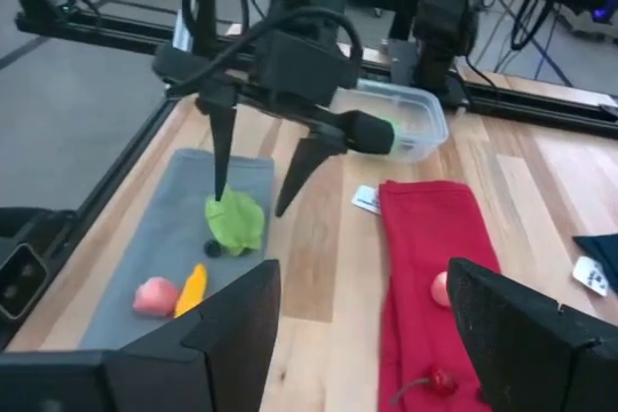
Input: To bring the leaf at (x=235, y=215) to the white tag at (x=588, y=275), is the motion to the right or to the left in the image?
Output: Right.
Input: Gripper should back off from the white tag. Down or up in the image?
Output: Up.
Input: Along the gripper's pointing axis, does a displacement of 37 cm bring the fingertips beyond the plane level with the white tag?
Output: Yes.
